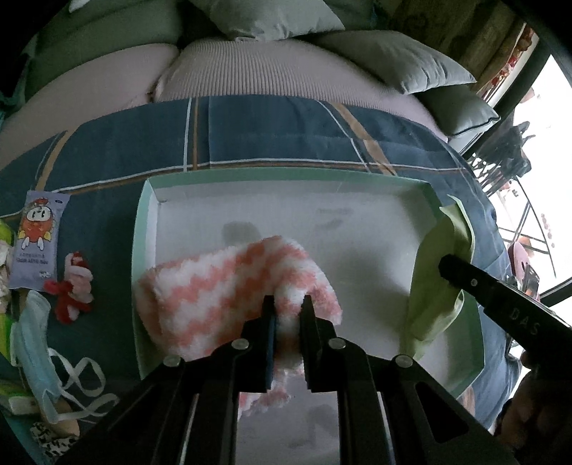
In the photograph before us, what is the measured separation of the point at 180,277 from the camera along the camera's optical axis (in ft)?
0.297

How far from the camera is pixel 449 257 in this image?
121 mm

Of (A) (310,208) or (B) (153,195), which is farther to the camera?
(A) (310,208)

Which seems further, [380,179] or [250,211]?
[380,179]

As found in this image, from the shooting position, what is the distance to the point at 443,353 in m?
0.147

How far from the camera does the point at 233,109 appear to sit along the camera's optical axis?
0.214m

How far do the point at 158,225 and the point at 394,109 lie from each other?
1.559 ft

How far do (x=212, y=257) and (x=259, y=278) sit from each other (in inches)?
1.05

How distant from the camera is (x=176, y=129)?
0.602ft

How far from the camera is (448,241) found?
0.123 metres

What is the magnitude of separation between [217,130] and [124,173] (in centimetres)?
10.1

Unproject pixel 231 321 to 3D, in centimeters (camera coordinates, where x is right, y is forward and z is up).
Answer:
(-2.6, 10.0, -3.6)

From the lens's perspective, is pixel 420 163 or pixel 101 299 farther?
pixel 420 163

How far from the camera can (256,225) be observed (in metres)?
0.157

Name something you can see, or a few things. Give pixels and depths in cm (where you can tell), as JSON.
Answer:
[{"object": "fluffy pink-and-white sock", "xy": [228, 290], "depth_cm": 10.5}, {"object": "plaid blanket", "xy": [268, 136], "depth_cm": 20.2}, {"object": "blue face mask", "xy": [32, 339]}, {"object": "white tray", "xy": [142, 250], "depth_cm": 11.5}]

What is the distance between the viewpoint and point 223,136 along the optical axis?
0.622ft

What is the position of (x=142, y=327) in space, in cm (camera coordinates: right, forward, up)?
(-7.7, 9.4, -4.4)

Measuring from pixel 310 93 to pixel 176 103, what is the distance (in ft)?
0.673
